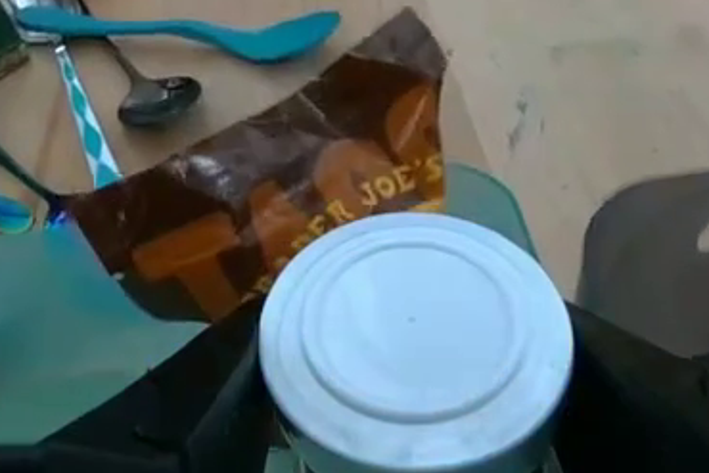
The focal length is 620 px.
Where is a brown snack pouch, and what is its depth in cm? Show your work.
Location: (196, 228)
Edge pixels: (121, 281), (438, 99)
Size in the image = √((438 - 121)² + (281 - 99)²) = 366 px
Real size ≈ 7.0 cm
Distance from the camera = focal length × real size / size in the image = 620 × 7.0 / 366 = 11.9 cm
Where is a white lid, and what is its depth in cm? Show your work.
Location: (418, 336)
Edge pixels: (261, 341), (571, 341)
Size in the image = 571 - 261 = 310 px
Real size ≈ 4.2 cm
Distance from the camera = focal length × real size / size in the image = 620 × 4.2 / 310 = 8.4 cm
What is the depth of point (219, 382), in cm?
7.3
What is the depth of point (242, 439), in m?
0.08
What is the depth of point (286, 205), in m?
0.12
